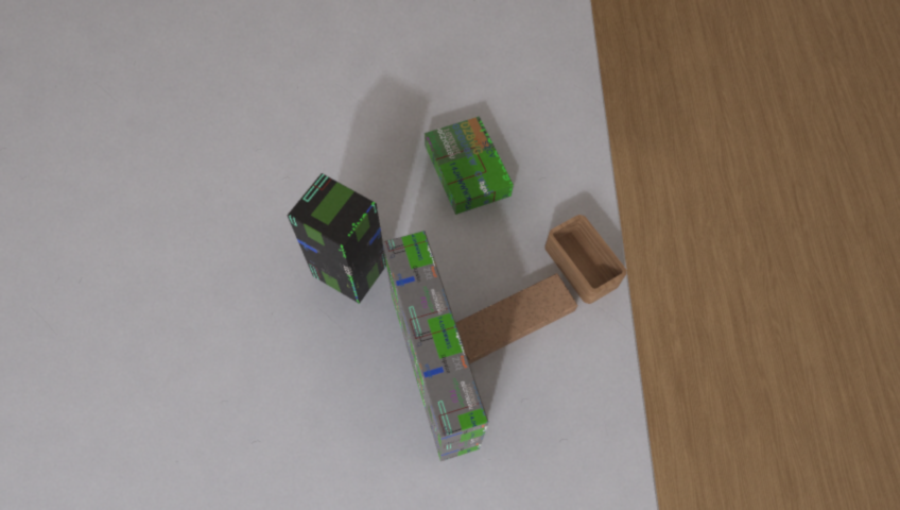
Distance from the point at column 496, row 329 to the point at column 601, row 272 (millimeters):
109
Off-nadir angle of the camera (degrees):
25
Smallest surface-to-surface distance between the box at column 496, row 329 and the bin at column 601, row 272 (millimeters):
9
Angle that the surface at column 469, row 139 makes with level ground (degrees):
0
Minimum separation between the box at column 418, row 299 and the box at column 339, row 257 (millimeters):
19
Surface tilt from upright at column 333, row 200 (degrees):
90
